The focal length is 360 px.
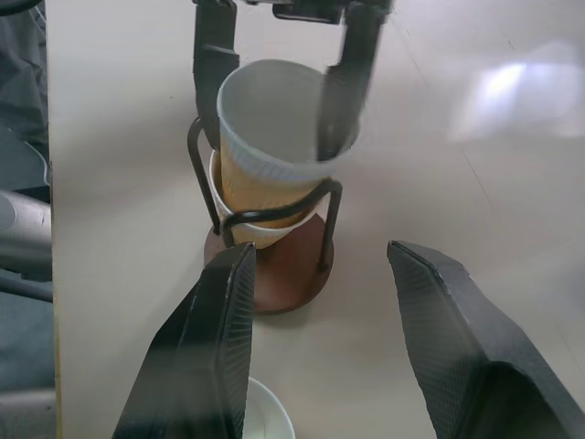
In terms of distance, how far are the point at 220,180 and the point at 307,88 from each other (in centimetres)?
7.7

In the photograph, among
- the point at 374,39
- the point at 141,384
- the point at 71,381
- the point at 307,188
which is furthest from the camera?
the point at 71,381

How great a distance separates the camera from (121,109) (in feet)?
1.150

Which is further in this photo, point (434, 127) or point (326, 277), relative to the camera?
point (434, 127)

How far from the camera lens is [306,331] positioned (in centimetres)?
28.8

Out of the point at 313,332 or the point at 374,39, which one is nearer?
the point at 374,39

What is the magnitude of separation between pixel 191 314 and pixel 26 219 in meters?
0.495

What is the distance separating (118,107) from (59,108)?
54 millimetres

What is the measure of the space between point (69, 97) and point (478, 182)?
41.8cm

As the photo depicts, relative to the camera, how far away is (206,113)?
7.70 inches

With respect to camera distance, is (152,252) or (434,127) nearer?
(152,252)

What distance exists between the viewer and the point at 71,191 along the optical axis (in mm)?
310

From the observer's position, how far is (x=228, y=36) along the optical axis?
0.615 ft

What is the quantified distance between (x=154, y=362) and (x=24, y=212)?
50.1 cm

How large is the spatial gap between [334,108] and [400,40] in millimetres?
351

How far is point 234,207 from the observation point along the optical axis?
217 millimetres

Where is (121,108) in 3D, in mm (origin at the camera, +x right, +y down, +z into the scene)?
(-163, -109, 351)

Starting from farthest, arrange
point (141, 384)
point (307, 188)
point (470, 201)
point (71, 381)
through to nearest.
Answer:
point (470, 201), point (71, 381), point (307, 188), point (141, 384)

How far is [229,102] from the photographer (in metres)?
0.181

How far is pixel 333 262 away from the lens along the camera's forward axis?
0.313 metres

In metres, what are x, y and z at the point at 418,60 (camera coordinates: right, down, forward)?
(0.157, -0.192, 0.433)

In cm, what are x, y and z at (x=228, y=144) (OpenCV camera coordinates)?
(-2.9, -3.7, 17.9)

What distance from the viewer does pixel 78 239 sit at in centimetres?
29.4
